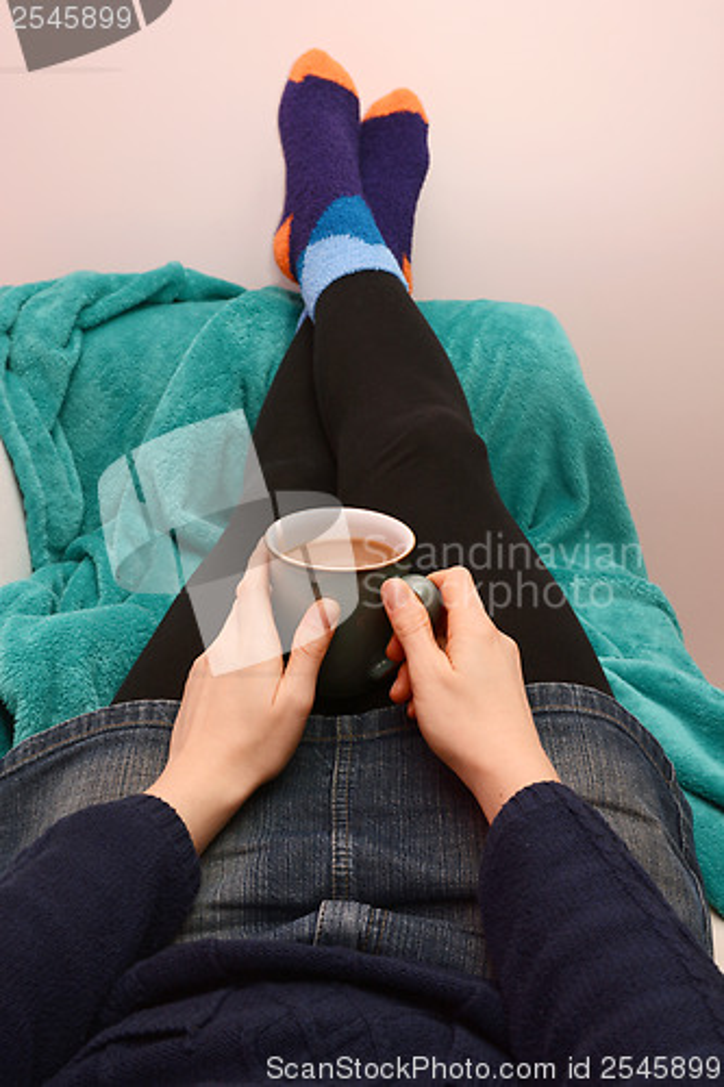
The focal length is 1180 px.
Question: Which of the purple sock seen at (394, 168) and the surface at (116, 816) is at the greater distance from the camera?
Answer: The purple sock seen at (394, 168).

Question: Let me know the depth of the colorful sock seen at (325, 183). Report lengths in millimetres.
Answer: Roughly 1109 millimetres.

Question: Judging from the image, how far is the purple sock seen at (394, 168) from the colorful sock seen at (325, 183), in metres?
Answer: Roughly 0.088 metres.

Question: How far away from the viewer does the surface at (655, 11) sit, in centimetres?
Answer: Roughly 113.6 centimetres.

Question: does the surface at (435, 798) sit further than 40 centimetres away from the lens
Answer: Yep.

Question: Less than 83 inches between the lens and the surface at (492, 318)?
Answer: Yep.

